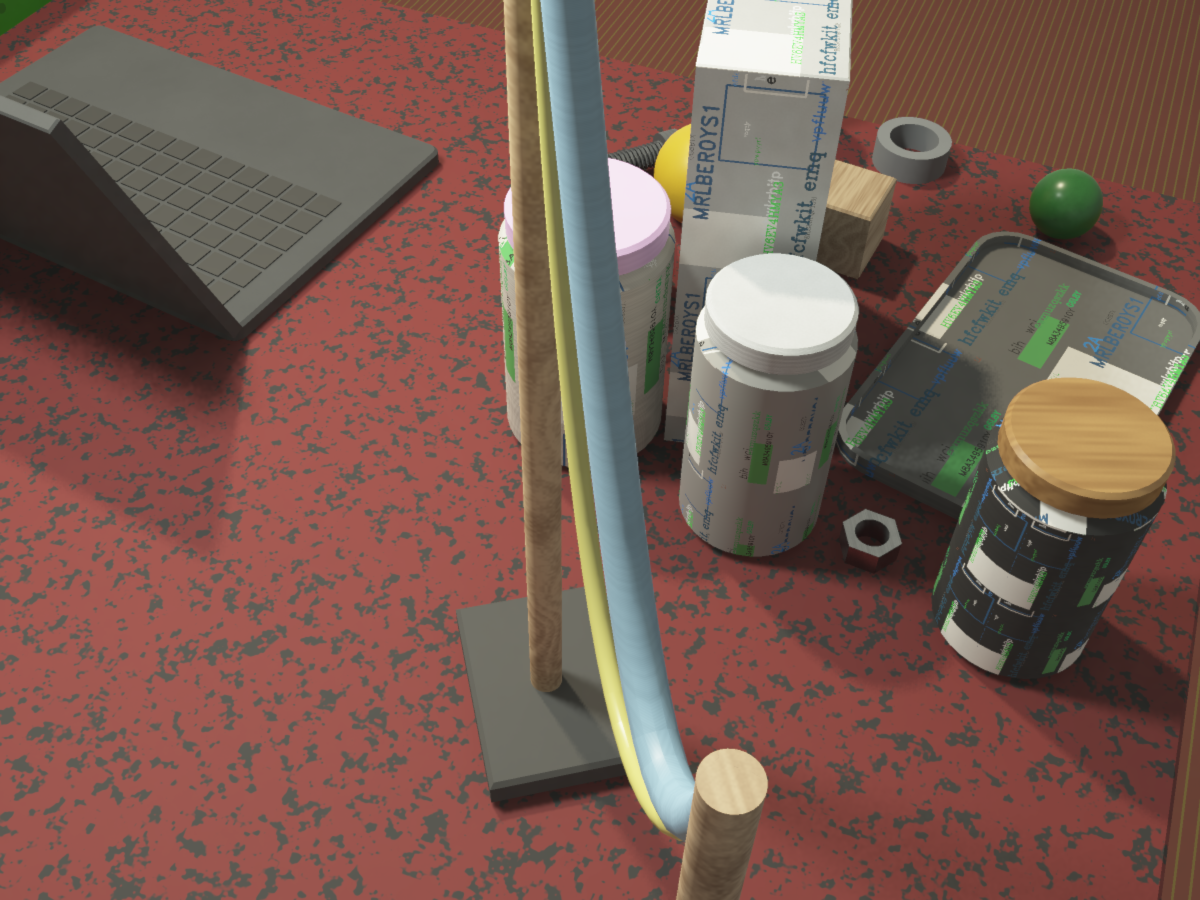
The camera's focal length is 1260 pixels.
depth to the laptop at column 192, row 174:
0.793 m
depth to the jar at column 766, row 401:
0.531 m
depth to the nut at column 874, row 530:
0.622 m
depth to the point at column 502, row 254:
0.577 m
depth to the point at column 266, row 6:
0.958 m
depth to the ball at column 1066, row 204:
0.757 m
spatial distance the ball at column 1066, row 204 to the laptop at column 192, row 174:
0.538 m
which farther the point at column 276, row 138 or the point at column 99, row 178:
The point at column 276, row 138
